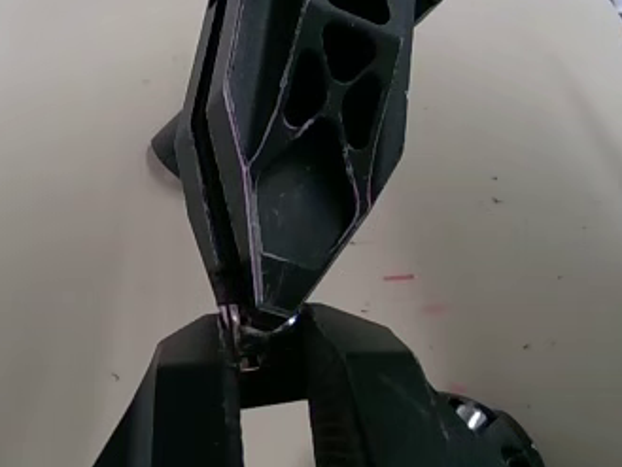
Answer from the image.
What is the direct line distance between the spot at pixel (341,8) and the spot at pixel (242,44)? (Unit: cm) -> 1.8 cm
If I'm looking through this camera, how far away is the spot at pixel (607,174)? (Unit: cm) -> 32.4 cm
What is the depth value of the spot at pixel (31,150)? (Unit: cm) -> 37.6 cm
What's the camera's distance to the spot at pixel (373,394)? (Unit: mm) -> 74 mm
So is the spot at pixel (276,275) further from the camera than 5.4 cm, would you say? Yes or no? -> yes
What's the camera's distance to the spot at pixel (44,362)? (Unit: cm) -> 27.5 cm
